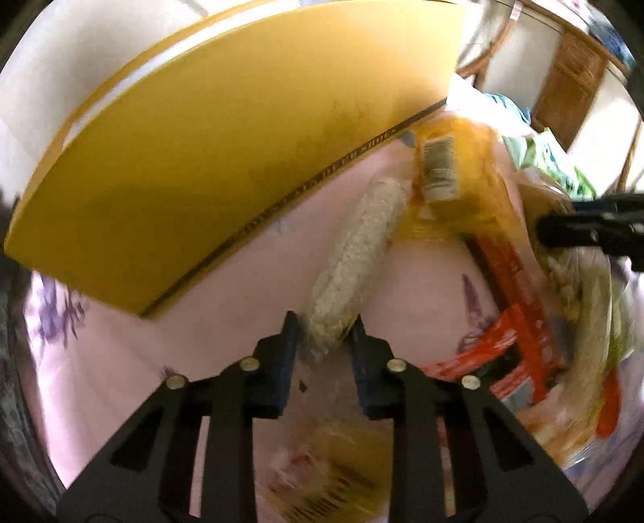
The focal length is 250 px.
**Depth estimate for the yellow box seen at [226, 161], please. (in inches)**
4.2

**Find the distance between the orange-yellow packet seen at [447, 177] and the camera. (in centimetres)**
12.4

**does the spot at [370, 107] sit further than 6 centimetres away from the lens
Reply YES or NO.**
YES

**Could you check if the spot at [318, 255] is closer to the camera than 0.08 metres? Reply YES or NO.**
NO

